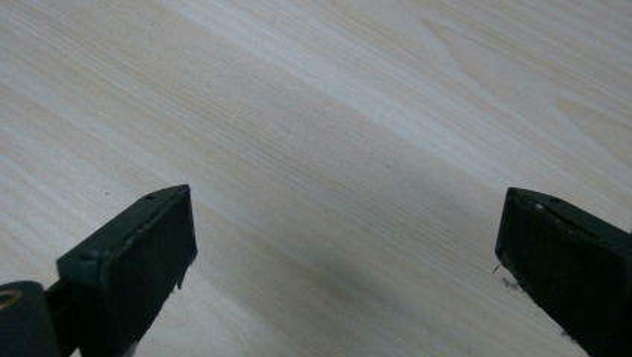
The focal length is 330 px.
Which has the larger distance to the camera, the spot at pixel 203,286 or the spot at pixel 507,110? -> The spot at pixel 507,110.
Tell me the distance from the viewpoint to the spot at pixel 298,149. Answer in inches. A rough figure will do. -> Depth: 6 inches.
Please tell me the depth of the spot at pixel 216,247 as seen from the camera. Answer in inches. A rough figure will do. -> It's 6 inches away.
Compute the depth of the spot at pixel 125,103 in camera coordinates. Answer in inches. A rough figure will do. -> Close to 7 inches.
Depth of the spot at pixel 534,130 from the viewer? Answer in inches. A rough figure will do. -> Estimated at 7 inches.
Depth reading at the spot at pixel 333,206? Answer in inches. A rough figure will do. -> I'd estimate 6 inches.
